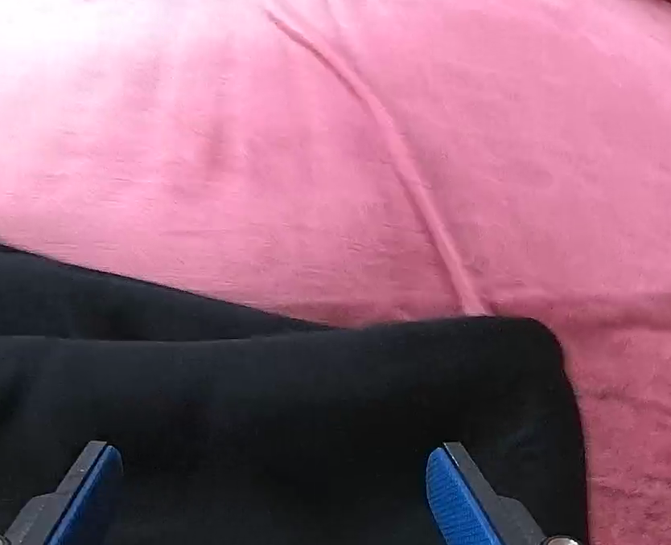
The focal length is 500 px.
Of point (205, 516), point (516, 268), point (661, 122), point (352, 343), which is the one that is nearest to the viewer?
point (205, 516)

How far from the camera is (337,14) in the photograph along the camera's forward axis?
1.442ft

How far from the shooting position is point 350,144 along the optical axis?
11.77 inches

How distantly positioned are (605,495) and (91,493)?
198 mm

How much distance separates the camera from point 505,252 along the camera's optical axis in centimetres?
25.5

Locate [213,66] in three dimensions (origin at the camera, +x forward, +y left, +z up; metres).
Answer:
(0.355, 0.090, 0.162)

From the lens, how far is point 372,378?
0.17 metres

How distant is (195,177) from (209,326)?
109 millimetres

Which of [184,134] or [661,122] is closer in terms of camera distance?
[184,134]

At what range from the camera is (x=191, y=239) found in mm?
239

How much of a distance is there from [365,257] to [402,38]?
274 mm

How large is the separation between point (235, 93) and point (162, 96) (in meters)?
0.05

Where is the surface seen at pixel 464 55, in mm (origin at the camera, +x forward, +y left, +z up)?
(407, -120, 195)

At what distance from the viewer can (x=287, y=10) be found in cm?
43.9

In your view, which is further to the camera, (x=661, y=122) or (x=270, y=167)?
(x=661, y=122)

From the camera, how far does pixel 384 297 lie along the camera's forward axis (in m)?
0.23

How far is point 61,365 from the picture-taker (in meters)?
0.16
